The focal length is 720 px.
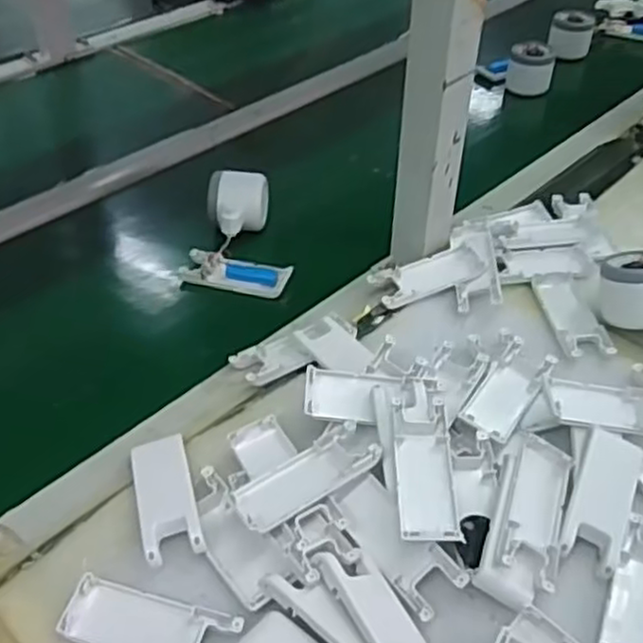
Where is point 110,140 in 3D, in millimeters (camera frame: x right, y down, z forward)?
(-281, -240, 954)

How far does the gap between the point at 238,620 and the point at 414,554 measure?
0.389 ft

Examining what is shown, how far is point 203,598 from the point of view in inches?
17.54

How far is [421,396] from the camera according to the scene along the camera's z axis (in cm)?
52.4

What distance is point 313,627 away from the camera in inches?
16.60

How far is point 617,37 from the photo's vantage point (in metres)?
1.090

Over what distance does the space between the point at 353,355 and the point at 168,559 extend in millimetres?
221

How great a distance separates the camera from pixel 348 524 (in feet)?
1.584

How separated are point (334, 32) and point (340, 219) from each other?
1.529 feet

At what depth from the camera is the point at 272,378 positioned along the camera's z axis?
57.4 centimetres

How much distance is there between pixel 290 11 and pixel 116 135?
387 mm

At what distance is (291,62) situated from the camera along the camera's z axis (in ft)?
3.509

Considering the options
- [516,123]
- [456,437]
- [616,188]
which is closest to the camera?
[456,437]

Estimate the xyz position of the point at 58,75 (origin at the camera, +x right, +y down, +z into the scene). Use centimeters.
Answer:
(-37.7, -35.2, 102.5)

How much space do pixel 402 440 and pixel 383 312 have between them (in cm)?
16.8

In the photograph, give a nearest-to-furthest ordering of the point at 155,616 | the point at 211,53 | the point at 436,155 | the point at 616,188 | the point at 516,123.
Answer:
the point at 155,616 < the point at 436,155 < the point at 616,188 < the point at 516,123 < the point at 211,53

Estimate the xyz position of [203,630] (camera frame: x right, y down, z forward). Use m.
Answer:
(-0.072, 0.186, 0.428)

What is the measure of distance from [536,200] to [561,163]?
77 mm

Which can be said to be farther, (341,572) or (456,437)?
(456,437)

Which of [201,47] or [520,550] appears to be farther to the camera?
[201,47]

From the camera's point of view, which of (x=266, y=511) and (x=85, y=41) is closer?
(x=266, y=511)

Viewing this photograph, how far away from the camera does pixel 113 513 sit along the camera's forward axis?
48.3cm

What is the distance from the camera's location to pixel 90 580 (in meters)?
0.444
